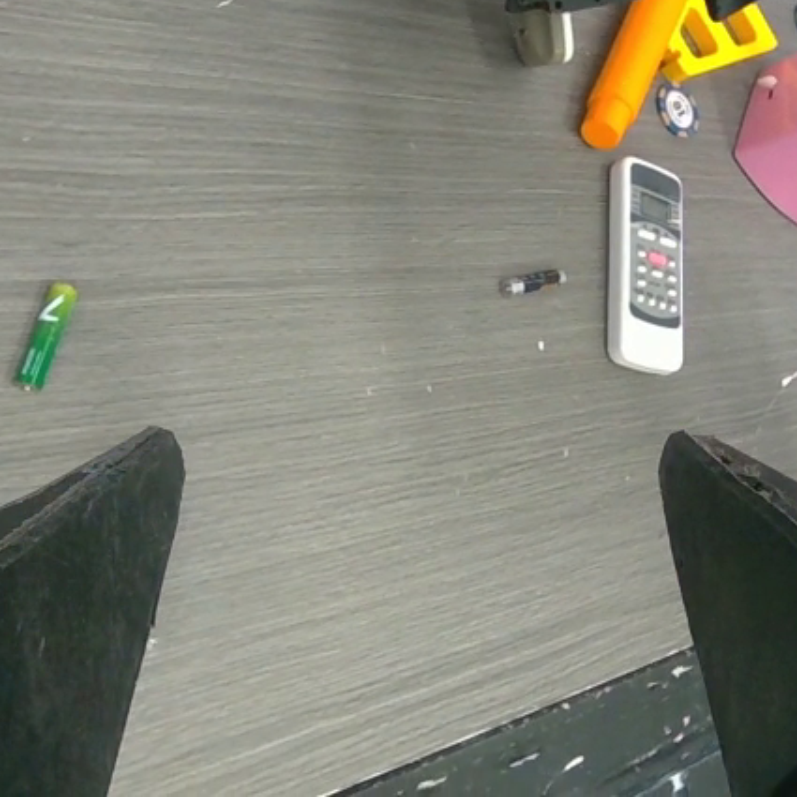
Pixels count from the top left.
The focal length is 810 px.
Someone who gets it wrong says the white remote is on which side of the gripper in the camera view, left or right?
left
In a left-right flipped copy of this picture, which side would the white remote be on relative to the green battery at [60, 295], left or right?
left
If the wrist camera were remounted upside down, on which side of the gripper would the green battery at [60, 295] show up in its photos, left or right?
right
When painting this scene from back to front, would the green battery at [60, 295] be painted before the white remote?
no
